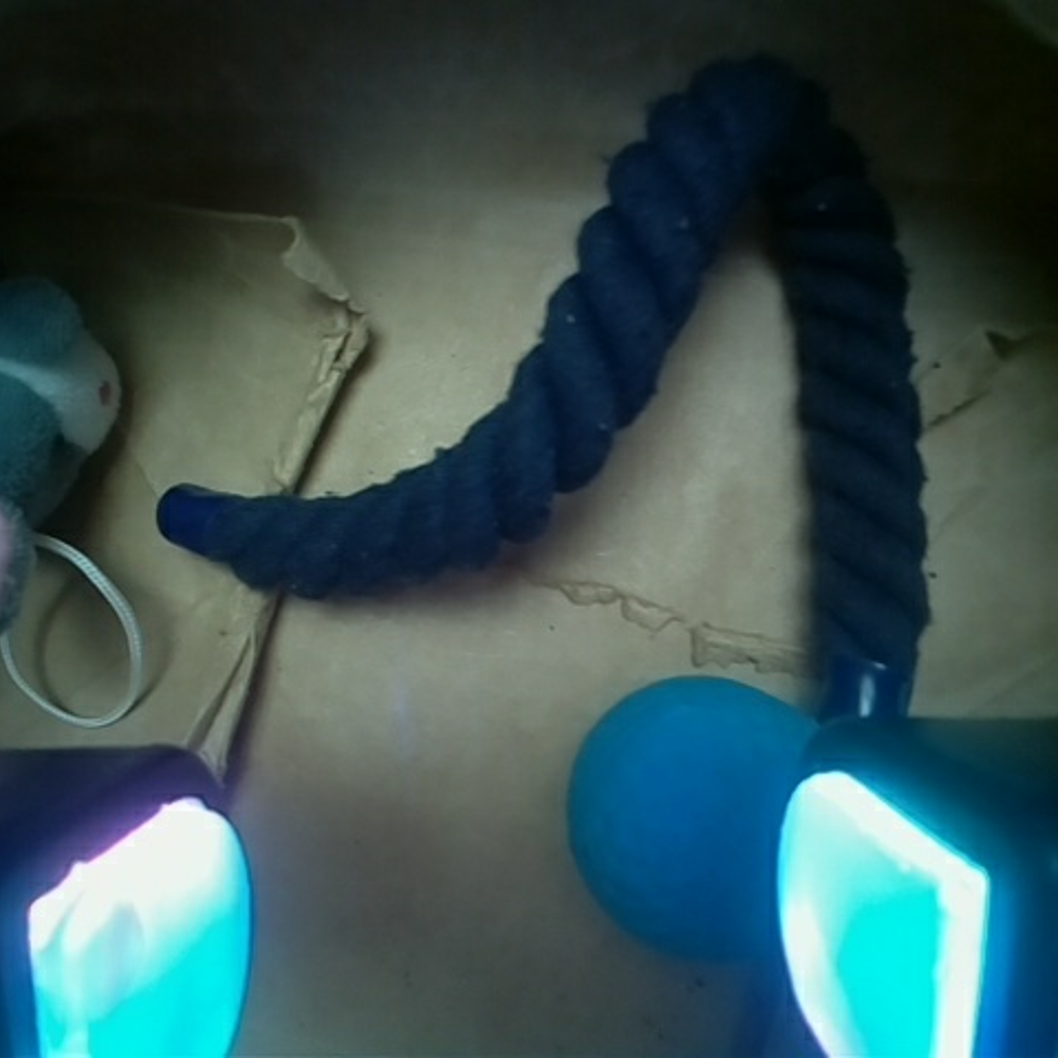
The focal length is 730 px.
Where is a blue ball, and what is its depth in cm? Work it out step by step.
Location: (688, 770)
Endpoints: (660, 949), (705, 677)
Span in the image = sqrt((705 - 660)**2 + (949 - 677)**2) = 276 px
Physical span ~ 3.8 cm
Distance from the camera = focal length * physical span / span in the image = 730 * 3.8 / 276 = 10.1 cm
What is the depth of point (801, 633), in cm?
12.4
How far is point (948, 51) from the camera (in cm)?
9.6
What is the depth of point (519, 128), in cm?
12.8
